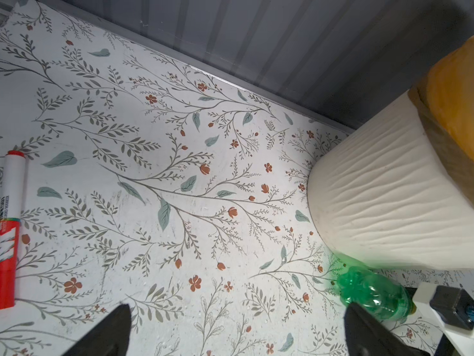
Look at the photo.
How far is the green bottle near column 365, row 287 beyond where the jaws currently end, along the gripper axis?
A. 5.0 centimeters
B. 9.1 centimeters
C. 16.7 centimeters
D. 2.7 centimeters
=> C
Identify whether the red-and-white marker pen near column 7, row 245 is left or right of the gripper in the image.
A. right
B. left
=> B
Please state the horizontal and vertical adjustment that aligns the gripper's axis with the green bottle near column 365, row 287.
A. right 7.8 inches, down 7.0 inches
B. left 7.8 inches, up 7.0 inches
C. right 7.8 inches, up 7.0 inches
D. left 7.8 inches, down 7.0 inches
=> A
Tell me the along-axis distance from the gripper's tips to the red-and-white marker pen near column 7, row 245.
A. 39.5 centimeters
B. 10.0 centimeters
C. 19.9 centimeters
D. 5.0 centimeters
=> B
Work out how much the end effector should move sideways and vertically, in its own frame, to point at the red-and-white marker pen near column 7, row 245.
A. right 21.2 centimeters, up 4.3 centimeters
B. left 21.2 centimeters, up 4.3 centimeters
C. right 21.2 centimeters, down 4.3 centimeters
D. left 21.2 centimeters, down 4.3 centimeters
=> D
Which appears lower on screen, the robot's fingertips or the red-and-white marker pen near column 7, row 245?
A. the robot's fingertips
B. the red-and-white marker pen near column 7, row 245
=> A
